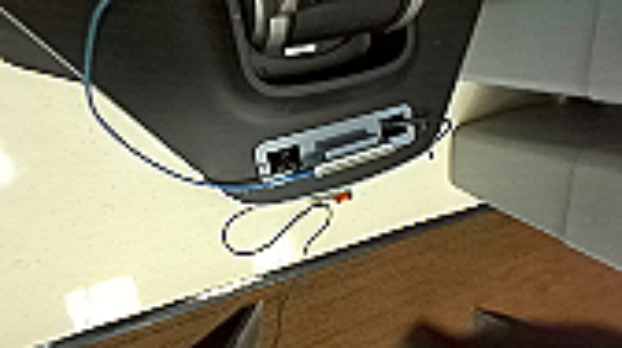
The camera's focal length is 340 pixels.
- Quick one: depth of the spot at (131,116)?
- I'd estimate 34.6 cm.
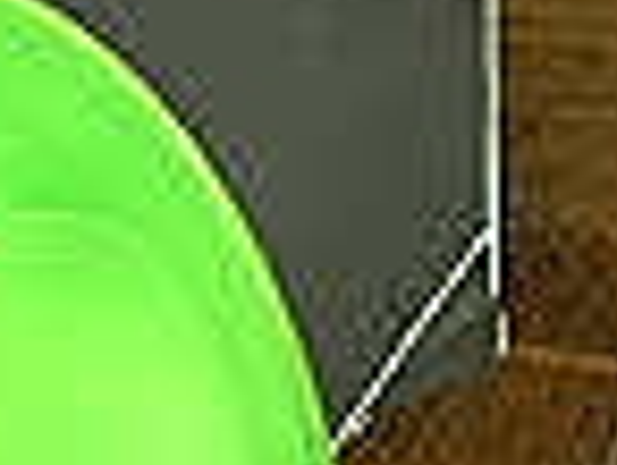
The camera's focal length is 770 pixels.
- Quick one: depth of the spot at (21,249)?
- I'd estimate 16.5 cm.
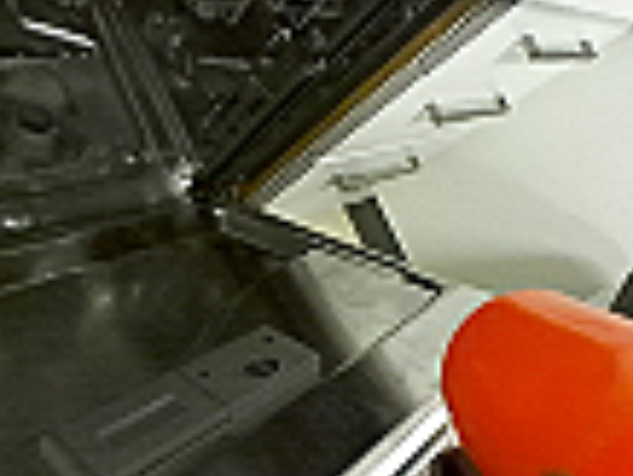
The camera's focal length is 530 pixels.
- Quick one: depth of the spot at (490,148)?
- I'd estimate 111.0 cm.
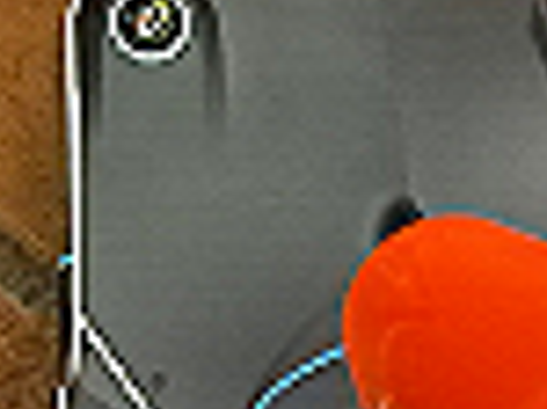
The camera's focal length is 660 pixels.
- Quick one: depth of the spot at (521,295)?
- I'd estimate 13.8 cm.
